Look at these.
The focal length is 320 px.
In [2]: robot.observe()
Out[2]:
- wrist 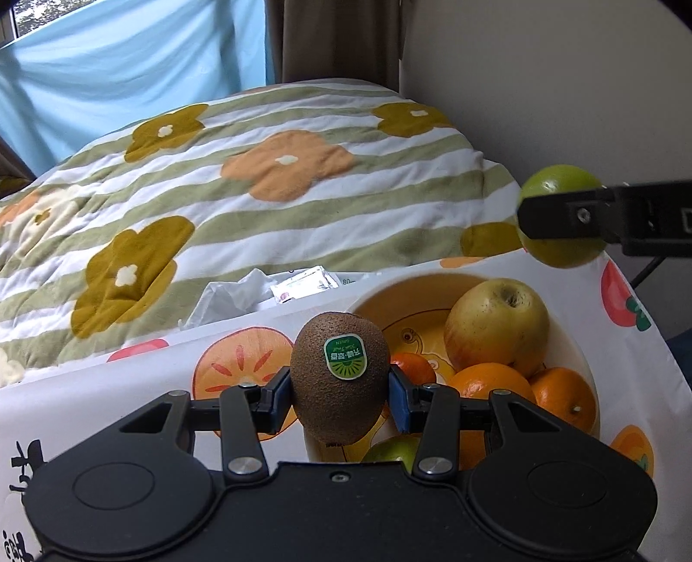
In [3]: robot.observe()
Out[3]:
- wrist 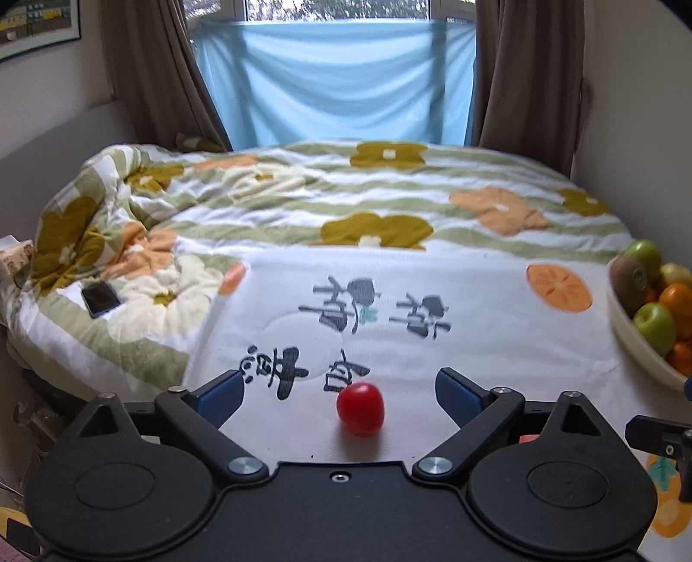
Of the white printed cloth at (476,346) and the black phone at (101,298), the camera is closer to the white printed cloth.
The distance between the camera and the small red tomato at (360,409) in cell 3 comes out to 19 centimetres.
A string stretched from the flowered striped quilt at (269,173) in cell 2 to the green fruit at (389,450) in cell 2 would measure 63 centimetres.
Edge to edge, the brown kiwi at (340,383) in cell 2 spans 4 centimetres.
